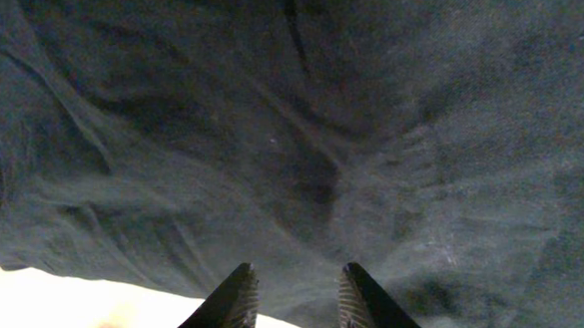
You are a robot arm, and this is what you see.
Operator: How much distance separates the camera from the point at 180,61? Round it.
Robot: 14 cm.
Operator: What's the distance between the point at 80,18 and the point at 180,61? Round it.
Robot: 5 cm.
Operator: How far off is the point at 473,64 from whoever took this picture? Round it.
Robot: 10 cm.
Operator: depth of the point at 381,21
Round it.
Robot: 10 cm.
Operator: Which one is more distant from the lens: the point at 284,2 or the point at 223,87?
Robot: The point at 223,87.
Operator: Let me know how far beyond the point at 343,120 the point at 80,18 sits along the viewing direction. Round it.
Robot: 2 cm.
